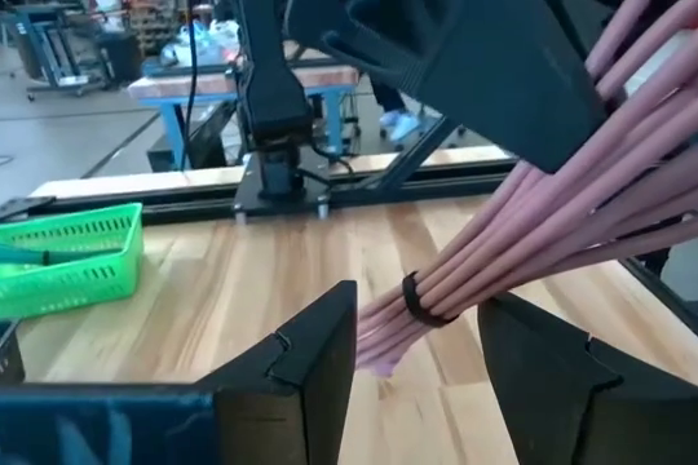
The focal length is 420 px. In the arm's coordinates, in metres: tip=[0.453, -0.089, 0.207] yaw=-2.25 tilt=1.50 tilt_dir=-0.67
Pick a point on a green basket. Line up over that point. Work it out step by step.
Green basket: at (13, 291)
Going straight down, the gripper lands at: (421, 309)
Offset right in the image: about -0.352 m
Offset up in the image: about 0.227 m
Image right, in the arm's axes = (cos(yaw), sin(yaw)) = (cos(-2.25), sin(-2.25)) = (-0.628, -0.778)
Image up, in the arm's axes = (-sin(yaw), cos(yaw)) = (0.778, -0.628)
Move = offset right * image right + offset up * image up = -0.352 * (-0.628, -0.778) + 0.227 * (0.778, -0.628) = (0.398, 0.131) m
New position = tip + move = (0.453, -0.089) + (0.398, 0.131) = (0.851, 0.042) m
Distance to move = sqrt(0.398^2 + 0.131^2) = 0.419 m
Already lined up (within 0.02 m)? 0.419 >= 0.02, so no
